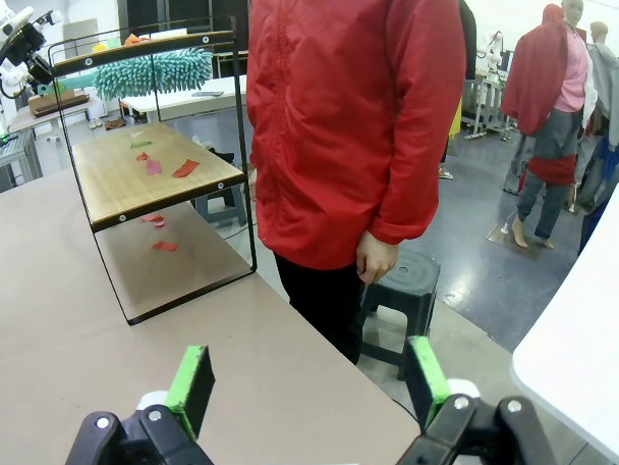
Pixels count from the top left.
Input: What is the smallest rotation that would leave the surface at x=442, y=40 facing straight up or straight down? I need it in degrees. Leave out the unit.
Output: 81
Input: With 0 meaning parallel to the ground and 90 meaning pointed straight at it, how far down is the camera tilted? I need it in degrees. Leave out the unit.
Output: 32
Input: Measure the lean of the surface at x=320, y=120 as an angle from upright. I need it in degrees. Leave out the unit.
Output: 5
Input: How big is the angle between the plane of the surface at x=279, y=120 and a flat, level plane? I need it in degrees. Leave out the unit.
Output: 82
